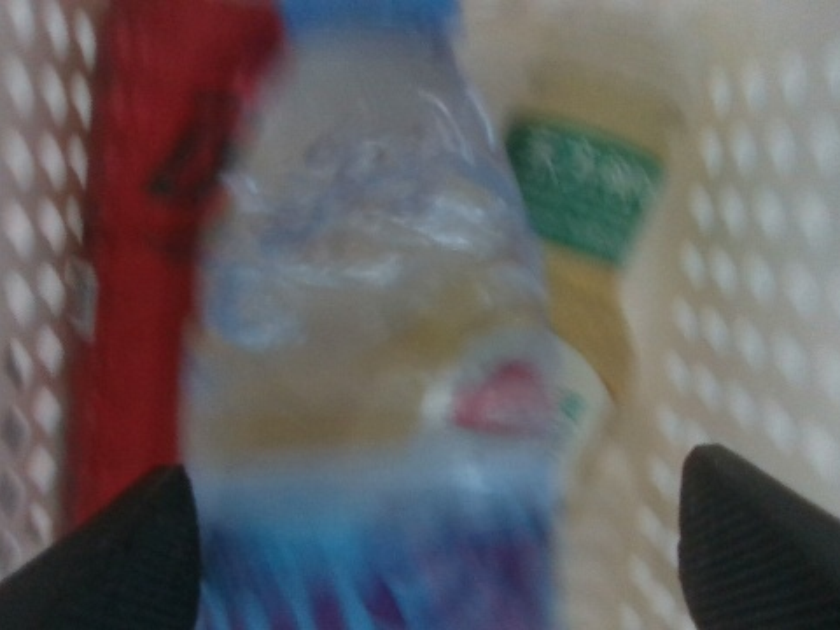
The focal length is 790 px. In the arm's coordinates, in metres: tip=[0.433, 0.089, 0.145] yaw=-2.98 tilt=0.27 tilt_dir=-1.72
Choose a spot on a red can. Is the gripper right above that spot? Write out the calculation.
Red can: pixel (149, 263)
Where the gripper would land: (410, 403)
Offset right in the picture: about -0.068 m
Offset up in the picture: about 0.036 m
Picture right, in the arm's axes = (cos(yaw), sin(yaw)) = (cos(-2.98), sin(-2.98)) = (-0.987, -0.161)
Picture up, in the arm's axes = (-sin(yaw), cos(yaw)) = (0.161, -0.987)
Move = offset right * picture right + offset up * picture up = -0.068 * (-0.987, -0.161) + 0.036 * (0.161, -0.987) = (0.073, -0.025) m
New position = tip + move = (0.433, 0.089) + (0.073, -0.025) = (0.506, 0.064) m
Length of the move = sqrt(0.073^2 + (-0.025)^2) = 0.077 m
Lined up (within 0.02 m)? 0.077 >= 0.02, so no
